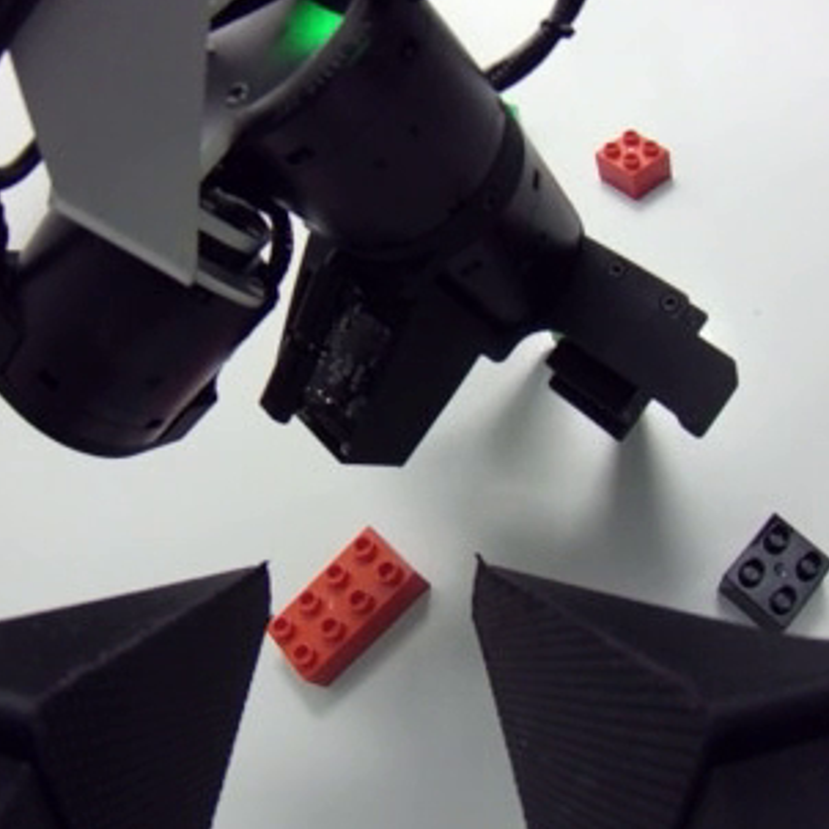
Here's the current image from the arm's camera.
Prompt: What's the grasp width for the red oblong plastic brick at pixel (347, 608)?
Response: Approximately 36mm.

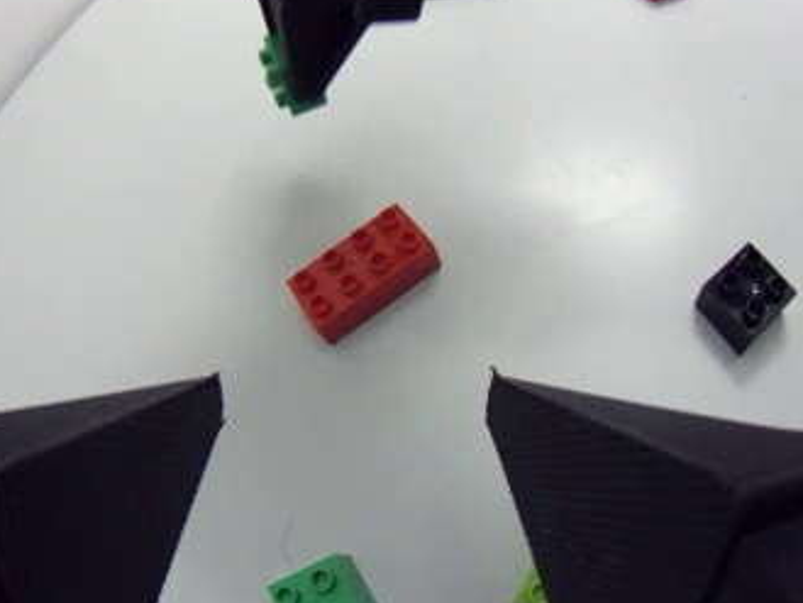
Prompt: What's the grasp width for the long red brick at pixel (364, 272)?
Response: Approximately 37mm.

